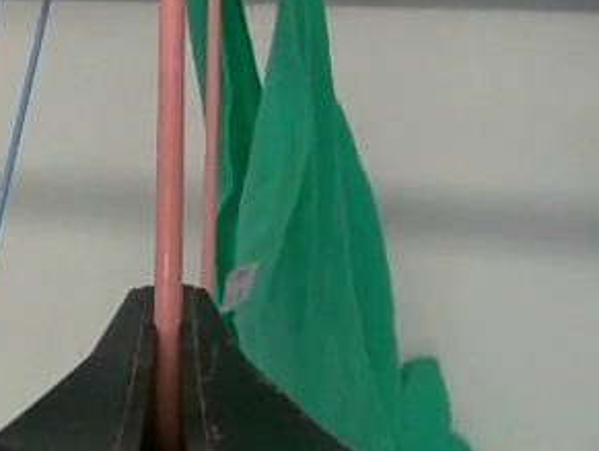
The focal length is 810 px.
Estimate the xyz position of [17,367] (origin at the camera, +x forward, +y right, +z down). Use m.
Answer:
(0.585, -0.213, 0.108)

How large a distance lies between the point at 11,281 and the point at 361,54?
35.9 centimetres

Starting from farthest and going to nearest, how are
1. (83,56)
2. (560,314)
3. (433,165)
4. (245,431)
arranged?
1. (83,56)
2. (433,165)
3. (560,314)
4. (245,431)

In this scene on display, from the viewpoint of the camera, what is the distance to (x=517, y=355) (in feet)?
1.893

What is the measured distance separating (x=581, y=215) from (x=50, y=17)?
20.21 inches

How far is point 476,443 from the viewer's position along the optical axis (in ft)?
1.797

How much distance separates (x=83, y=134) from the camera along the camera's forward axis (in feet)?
2.274

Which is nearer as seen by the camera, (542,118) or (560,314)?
(560,314)

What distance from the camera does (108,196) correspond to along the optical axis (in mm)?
659

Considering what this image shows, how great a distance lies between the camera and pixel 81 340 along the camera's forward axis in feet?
1.844

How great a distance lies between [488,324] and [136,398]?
1.711ft

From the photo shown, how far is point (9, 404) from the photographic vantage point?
0.571 m

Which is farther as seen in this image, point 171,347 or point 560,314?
point 560,314

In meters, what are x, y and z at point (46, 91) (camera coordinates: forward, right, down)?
(0.721, -0.235, -0.125)

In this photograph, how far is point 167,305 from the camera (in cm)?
12.5

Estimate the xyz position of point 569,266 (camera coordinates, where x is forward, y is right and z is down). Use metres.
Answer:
(0.609, 0.190, 0.029)

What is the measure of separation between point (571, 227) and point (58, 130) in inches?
16.81

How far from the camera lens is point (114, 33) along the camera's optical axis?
752mm

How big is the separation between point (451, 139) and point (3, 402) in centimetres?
40.7

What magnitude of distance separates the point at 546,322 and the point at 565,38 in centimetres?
26.6

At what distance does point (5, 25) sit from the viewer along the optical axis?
2.519ft

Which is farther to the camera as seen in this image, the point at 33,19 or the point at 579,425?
the point at 33,19

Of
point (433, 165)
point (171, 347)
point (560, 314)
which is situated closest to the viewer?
point (171, 347)
